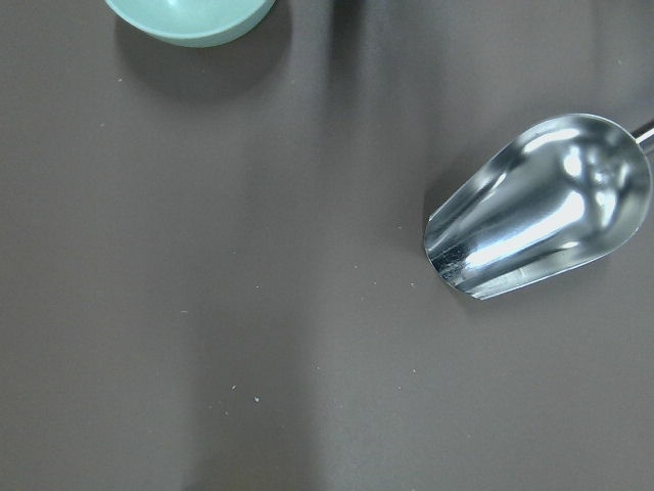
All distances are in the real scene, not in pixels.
Measured point to point, the point at (x=590, y=323) and the point at (x=388, y=230) are 6.3 in apart.
The camera depth at the point at (x=376, y=48) is 13.9 in.
Seen from the camera, the point at (x=88, y=401) lies at a depth of 13.8 in.
